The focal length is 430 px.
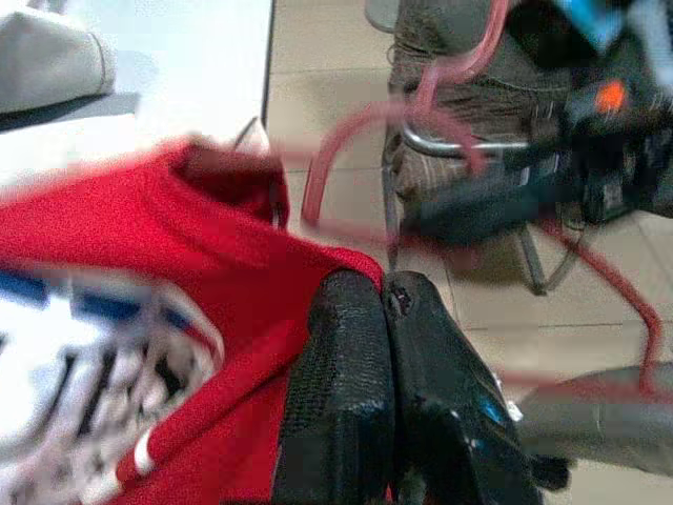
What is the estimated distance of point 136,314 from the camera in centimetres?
17.7

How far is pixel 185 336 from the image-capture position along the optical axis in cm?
18.4

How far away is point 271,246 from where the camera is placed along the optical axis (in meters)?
0.095

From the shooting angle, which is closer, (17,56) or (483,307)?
(17,56)

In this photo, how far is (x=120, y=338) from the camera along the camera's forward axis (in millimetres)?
184

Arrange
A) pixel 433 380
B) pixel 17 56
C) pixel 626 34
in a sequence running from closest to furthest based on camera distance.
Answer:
pixel 433 380, pixel 626 34, pixel 17 56

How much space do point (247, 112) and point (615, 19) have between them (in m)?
0.276

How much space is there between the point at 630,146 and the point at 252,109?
11.35 inches

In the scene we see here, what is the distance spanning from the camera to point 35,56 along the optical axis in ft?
0.970

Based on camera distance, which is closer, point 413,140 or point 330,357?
point 330,357

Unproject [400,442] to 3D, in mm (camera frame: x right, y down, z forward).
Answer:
(9, 27, 62)

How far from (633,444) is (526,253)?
71.2cm

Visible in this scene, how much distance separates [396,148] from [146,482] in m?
0.734

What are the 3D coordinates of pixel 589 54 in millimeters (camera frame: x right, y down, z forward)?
(103, -82, 172)

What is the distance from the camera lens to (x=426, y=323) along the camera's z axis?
6.9 cm

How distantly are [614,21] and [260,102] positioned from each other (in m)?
0.275

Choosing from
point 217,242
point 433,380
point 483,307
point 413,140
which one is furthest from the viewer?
point 483,307

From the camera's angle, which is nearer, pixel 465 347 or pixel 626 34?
pixel 465 347

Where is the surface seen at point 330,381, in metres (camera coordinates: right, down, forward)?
(-0.001, 0.018, 0.062)

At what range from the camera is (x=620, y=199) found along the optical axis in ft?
0.573

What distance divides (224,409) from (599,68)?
7.64 inches

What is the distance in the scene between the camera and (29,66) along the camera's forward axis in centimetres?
29.5

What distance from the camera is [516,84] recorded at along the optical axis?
0.764 m
